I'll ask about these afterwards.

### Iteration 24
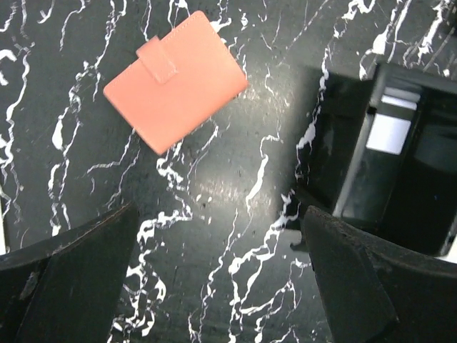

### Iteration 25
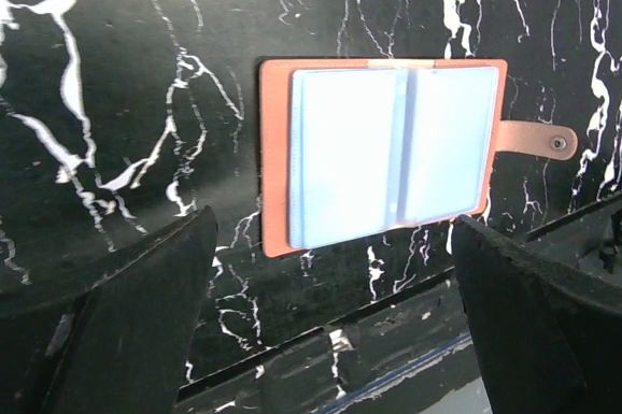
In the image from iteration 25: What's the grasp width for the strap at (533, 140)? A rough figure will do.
2 cm
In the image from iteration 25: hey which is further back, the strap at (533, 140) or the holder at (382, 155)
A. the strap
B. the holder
A. the strap
